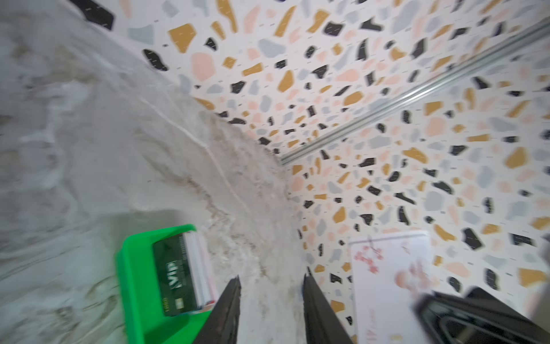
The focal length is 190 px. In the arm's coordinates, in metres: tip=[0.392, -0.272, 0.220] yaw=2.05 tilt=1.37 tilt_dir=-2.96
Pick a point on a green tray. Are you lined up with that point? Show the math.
Green tray: pixel (151, 327)
Going straight down, the gripper lands at: (80, 333)
Offset right in the image ≈ 0.065 m
Offset up in the image ≈ 0.011 m
Image right, in the arm's axes = (cos(yaw), sin(yaw)) = (cos(2.05), sin(2.05)) = (-0.461, 0.887)
Image up, in the arm's axes = (-sin(yaw), cos(yaw)) = (-0.887, -0.461)
Move = offset right × image right + offset up × image up = 0.065 × (-0.461, 0.887) + 0.011 × (-0.887, -0.461) = (-0.040, 0.053) m
Target = tip + move = (0.392, -0.272) + (-0.040, 0.053) = (0.352, -0.219) m
Distance to move = √((-0.040)² + 0.053²) = 0.066 m
Lined up (within 0.02 m)? 0.066 ≥ 0.02, so no
